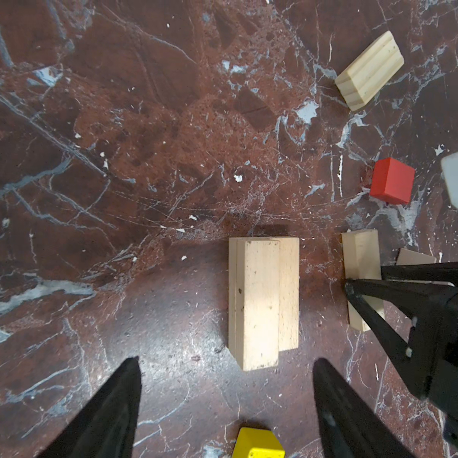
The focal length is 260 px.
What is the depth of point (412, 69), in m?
0.243
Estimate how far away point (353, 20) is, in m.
0.218
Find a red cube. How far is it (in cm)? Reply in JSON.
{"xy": [392, 180], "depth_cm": 21.6}
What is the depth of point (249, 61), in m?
0.185
